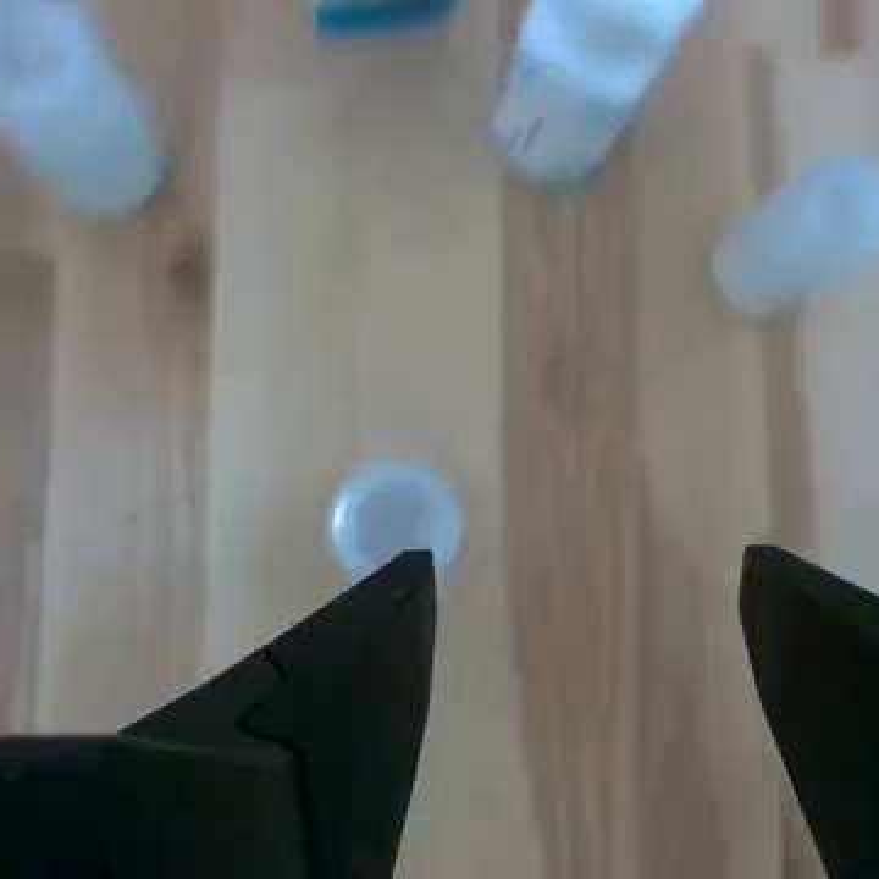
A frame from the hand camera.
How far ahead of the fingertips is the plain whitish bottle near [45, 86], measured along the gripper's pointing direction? Roughly 97 mm.
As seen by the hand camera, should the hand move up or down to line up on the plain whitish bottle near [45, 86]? Up.
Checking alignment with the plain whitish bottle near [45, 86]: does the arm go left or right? Left.
